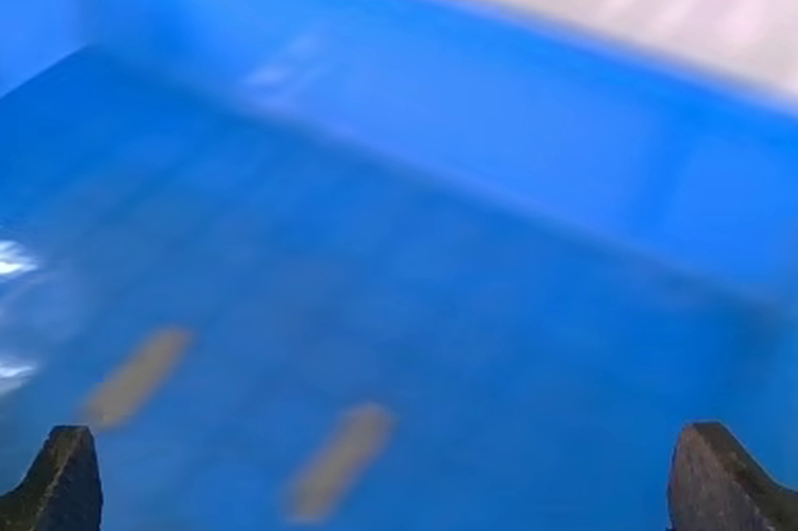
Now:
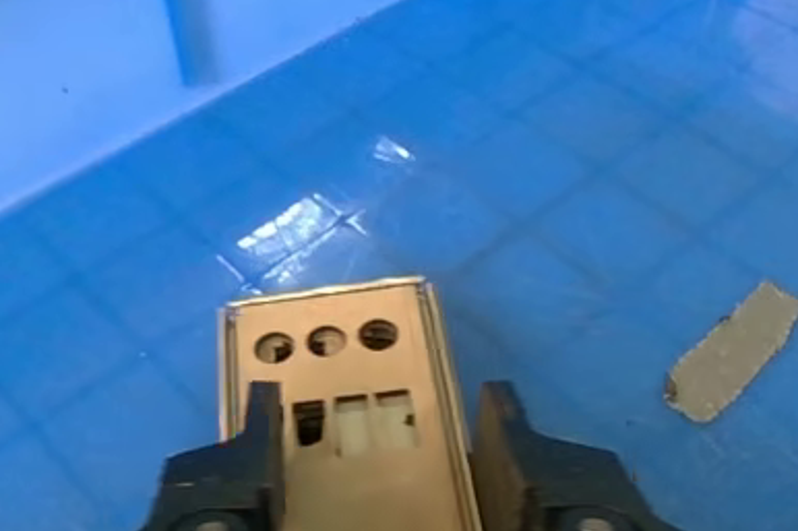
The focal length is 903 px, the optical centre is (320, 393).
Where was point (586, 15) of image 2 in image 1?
[64, 146]
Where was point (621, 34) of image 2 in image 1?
[90, 157]
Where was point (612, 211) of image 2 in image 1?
[71, 293]
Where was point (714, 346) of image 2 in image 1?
[137, 377]
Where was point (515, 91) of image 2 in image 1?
[3, 213]
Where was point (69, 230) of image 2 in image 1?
out of view
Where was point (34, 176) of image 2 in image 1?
out of view
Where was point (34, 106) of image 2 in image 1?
out of view
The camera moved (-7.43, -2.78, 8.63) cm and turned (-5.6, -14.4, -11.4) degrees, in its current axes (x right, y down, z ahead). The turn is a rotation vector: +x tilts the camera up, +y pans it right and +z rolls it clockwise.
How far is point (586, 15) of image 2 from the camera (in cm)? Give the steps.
Same point in image 1: (64, 146)
Lens distortion: small
With the camera's turn undone = (64, 146) rotated by (5.6, 14.4, 11.4) degrees = (354, 34)
Disparity in x = 354 - 586 = -232 px
Pixels from centre = 354 - 320 = 34 px
Depth = (focal length · move right - pixels from centre · move ahead) / disparity = (903 · (-7.43) - 34 · 8.63) / (-232) = (-6709.29 - 293.42) / (-232) = -7002.71 / (-232) = 30.2 cm
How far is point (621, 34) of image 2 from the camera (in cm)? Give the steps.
Same point in image 1: (90, 157)
Lens distortion: small
With the camera's turn undone = (90, 157) rotated by (5.6, 14.4, 11.4) degrees = (377, 48)
Disparity in x = 377 - 621 = -244 px
Pixels from centre = 377 - 320 = 57 px
Depth = (focal length · move right - pixels from centre · move ahead) / disparity = (903 · (-7.43) - 57 · 8.63) / (-244) = (-6709.29 - 491.91) / (-244) = -7201.2 / (-244) = 29.5 cm
